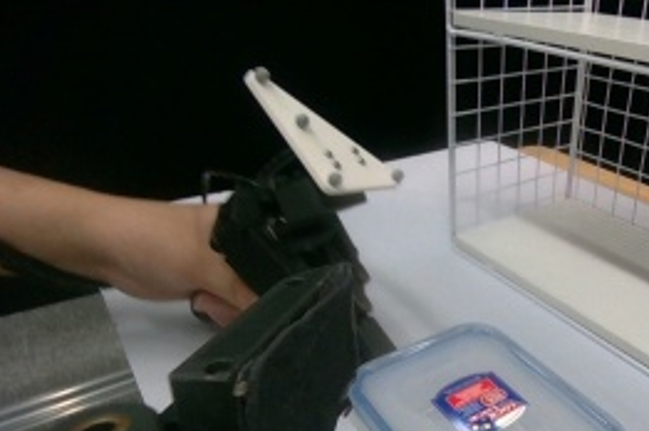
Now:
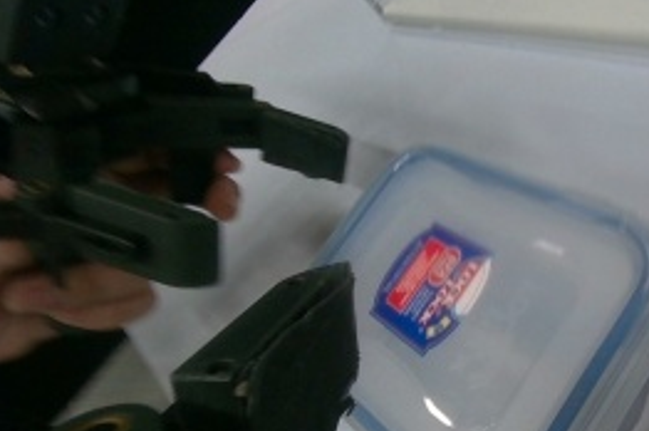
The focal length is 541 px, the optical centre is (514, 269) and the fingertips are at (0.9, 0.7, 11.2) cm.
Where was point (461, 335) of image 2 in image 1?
out of view
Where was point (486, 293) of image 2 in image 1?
[519, 422]
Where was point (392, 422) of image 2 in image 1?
out of view
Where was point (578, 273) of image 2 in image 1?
out of view
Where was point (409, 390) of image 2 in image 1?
out of view
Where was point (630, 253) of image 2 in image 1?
out of view
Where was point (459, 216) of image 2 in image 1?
[509, 375]
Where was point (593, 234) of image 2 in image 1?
[591, 421]
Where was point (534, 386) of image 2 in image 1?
out of view
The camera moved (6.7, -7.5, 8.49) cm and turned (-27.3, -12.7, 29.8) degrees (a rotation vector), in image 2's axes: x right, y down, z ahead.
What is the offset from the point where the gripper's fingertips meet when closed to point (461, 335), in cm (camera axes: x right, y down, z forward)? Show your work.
Same point in image 1: out of view, so can't triangulate
Depth ≈ 15.3 cm
Right of the camera = (x - centre x) * depth / focal length = (461 - 514) * 15.3 / 541 = -1.5 cm
Down from the camera = (y - centre y) * depth / focal length = (335 - 269) * 15.3 / 541 = 1.9 cm
From the fingertips = (right, down, depth) - fingertips = (-1.5, 1.9, 15.3) - (0.9, 0.7, 11.2) = (-2.4, 1.2, 4.1) cm
Between the fingers? no
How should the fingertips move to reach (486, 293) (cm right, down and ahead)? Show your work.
Same point in image 1: (519, 422)
Lens distortion: small
Corrected for the turn = (519, 422) rotated by (27.3, 12.7, -29.8) degrees = (647, 115)
Shift in y = 115 - 293 = -178 px
Pixels from centre = 115 - 269 = -154 px
Depth = (focal length * move down - pixels from centre * move ahead) / shift = (541 * (-7.5) - (-154) * 8.49) / (-178) = (-4057.5 - (-1307.46)) / (-178) = -2750.04 / (-178) = 15.4 cm
Right of the camera = (x - centre x) * depth / focal length = (486 - 514) * 15.4 / 541 = -0.8 cm
Down from the camera = (y - centre y) * depth / focal length = (293 - 269) * 15.4 / 541 = 0.7 cm
From the fingertips = (right, down, depth) - fingertips = (-0.8, 0.7, 15.4) - (0.9, 0.7, 11.2) = (-1.7, 0.0, 4.2) cm
Between the fingers? no
